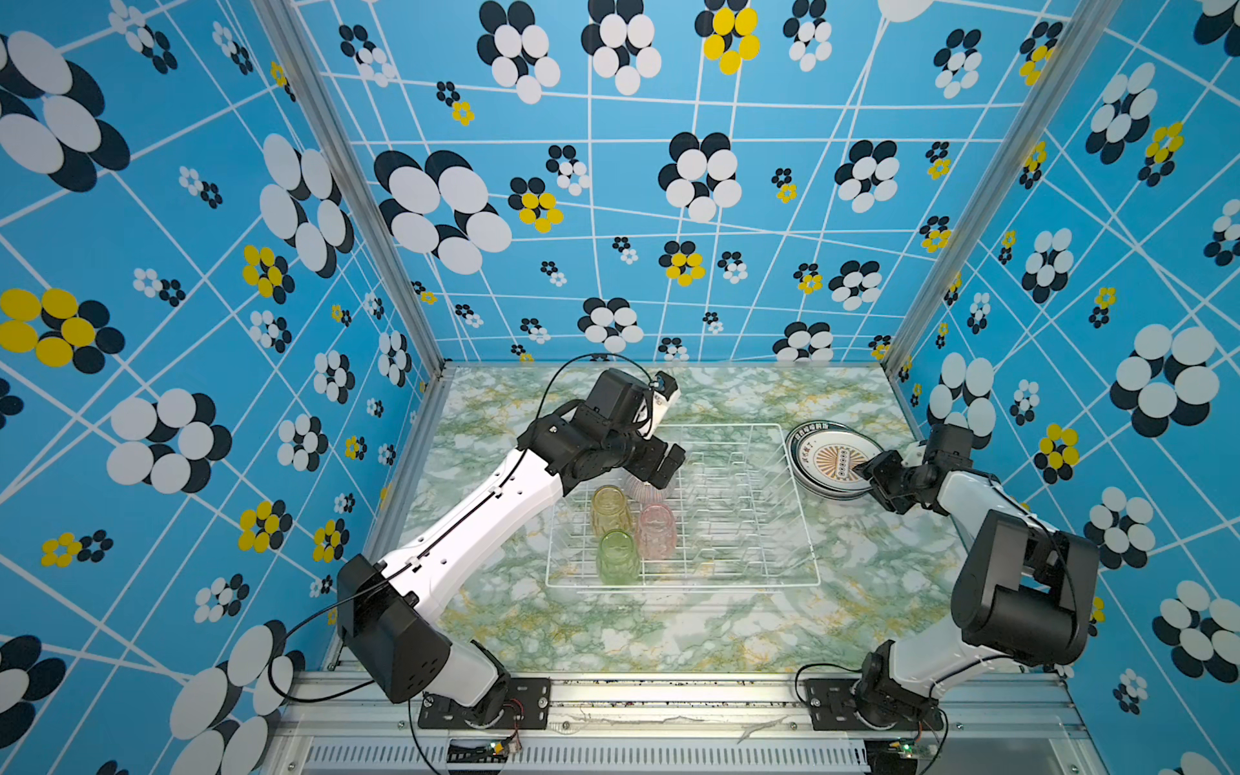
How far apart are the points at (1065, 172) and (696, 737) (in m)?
1.063
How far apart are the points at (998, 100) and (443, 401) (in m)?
1.244
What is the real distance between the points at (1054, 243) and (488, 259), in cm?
104.3
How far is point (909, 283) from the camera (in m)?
1.069
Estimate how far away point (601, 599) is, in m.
0.859
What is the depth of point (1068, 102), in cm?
75.4
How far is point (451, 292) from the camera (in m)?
1.096
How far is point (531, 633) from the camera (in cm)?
82.4
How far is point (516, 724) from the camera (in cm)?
73.0
